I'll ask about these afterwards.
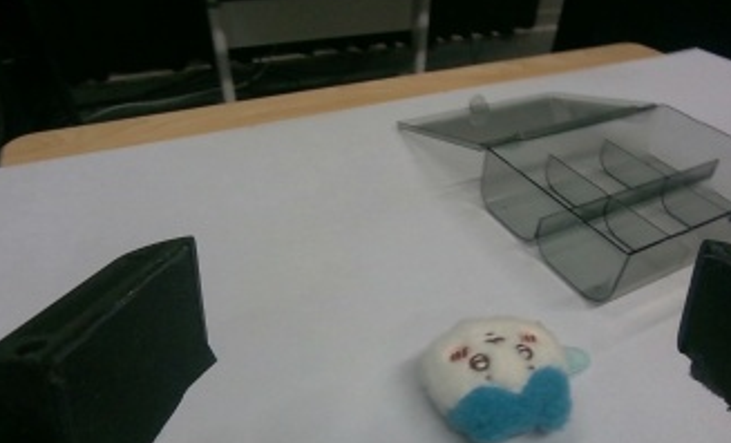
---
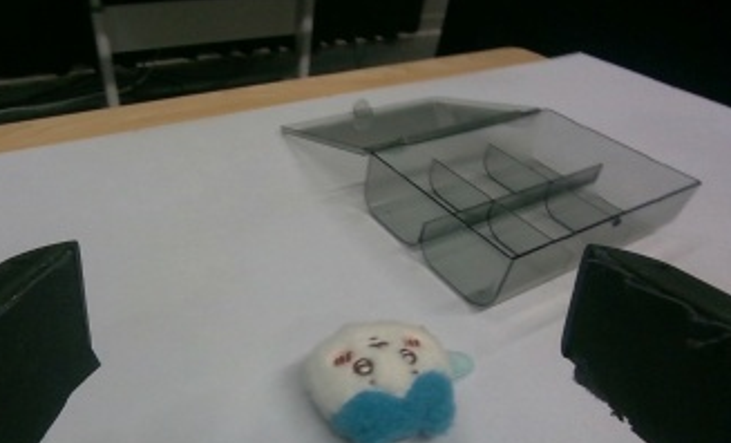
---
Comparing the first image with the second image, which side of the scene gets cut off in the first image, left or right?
Right
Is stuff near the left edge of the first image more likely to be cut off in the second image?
Yes
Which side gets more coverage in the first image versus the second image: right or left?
Left
